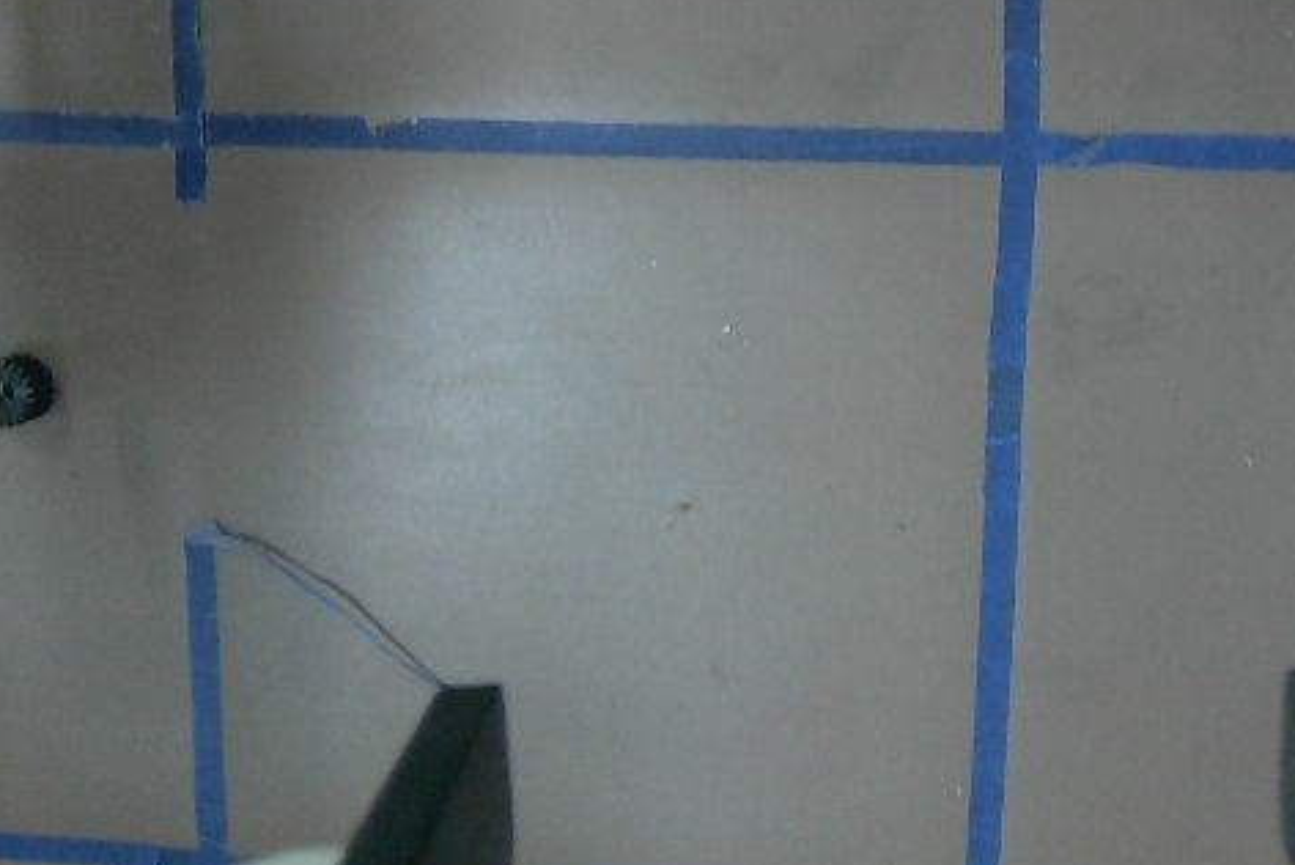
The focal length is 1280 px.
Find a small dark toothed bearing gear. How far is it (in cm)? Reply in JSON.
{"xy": [9, 385], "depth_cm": 39.7}
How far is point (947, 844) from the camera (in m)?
0.39
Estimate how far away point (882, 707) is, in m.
0.39
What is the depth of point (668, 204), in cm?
37.3
